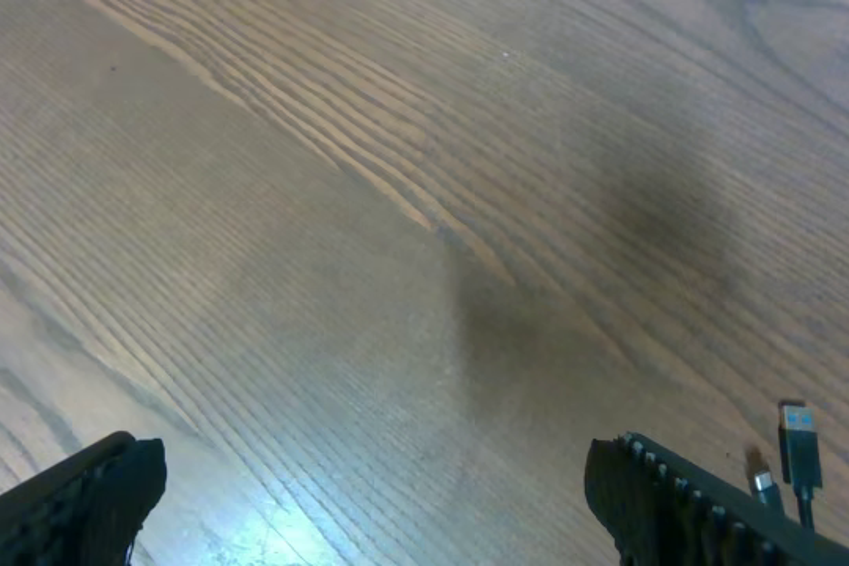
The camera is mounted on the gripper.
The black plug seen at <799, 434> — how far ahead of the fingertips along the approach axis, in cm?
roughly 13.2 cm
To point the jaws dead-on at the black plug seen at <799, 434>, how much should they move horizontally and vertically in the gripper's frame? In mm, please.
right: 221 mm / down: 115 mm
